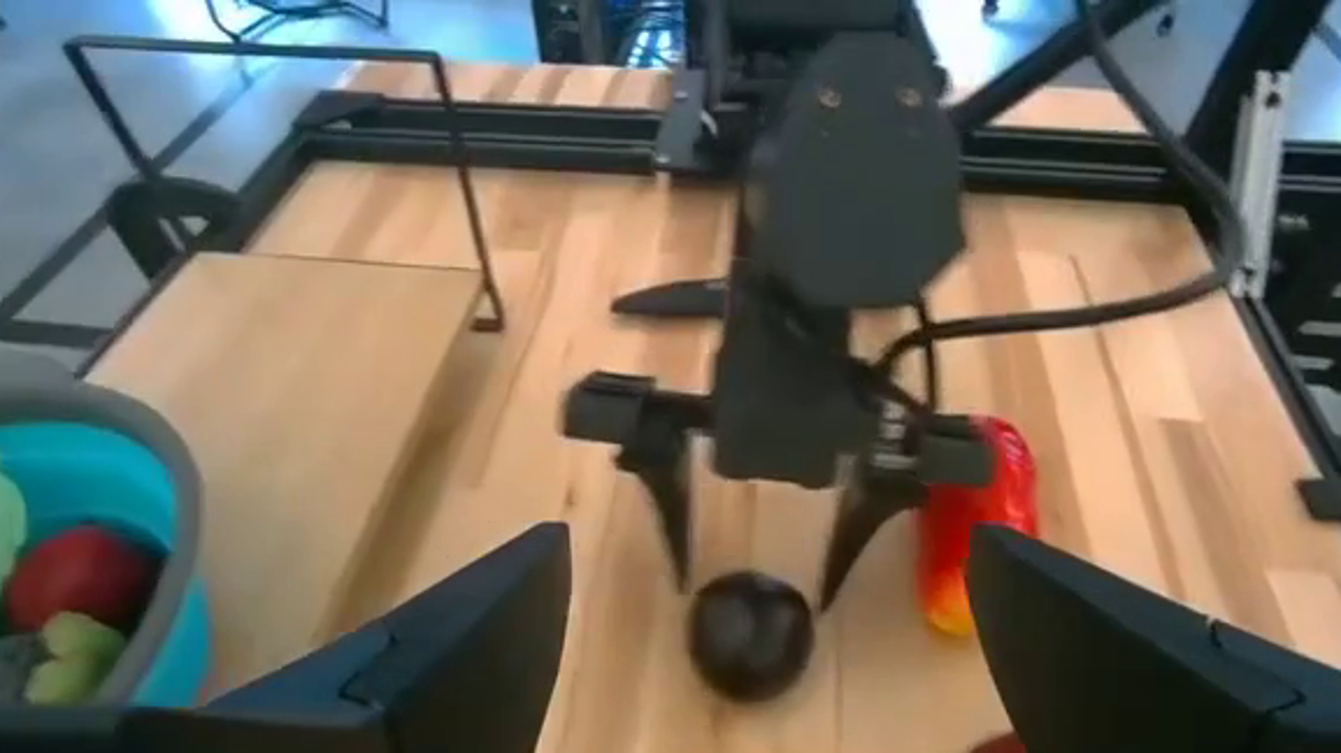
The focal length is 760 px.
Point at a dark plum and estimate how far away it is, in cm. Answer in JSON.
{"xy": [754, 633], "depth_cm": 32.0}
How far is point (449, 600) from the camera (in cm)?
7.7
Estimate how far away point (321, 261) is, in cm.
48.2
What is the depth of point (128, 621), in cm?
29.1
